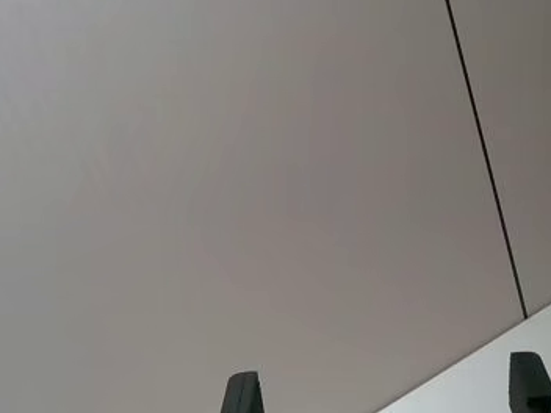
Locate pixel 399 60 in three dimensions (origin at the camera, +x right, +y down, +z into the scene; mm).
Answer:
(109, -129, 528)

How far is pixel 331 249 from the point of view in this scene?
534 millimetres

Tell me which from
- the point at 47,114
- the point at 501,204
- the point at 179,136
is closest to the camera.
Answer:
the point at 47,114

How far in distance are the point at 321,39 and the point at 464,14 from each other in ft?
0.47

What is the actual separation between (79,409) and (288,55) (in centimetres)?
31.4

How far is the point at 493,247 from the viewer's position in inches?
23.26

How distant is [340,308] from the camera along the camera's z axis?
0.55 metres

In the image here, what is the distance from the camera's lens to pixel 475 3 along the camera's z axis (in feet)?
1.78

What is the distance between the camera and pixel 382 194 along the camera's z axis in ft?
1.78

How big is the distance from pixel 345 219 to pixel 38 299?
244 mm

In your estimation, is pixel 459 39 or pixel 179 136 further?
pixel 459 39

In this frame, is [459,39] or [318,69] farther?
[459,39]

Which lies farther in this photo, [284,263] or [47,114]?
[284,263]

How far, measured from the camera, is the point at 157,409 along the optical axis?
1.665 ft

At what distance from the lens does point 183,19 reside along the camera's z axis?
18.40 inches

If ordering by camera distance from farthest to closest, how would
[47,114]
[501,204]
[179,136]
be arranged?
1. [501,204]
2. [179,136]
3. [47,114]

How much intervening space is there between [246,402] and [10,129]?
1.106ft

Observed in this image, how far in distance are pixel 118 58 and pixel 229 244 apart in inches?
6.45

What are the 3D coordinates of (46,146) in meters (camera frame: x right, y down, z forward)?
(-0.158, -0.043, 0.452)

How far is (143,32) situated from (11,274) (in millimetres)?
194

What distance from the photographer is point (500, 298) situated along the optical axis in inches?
23.72

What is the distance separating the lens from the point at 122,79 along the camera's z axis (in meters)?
0.46

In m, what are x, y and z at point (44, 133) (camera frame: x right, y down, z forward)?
(-0.158, -0.051, 0.450)
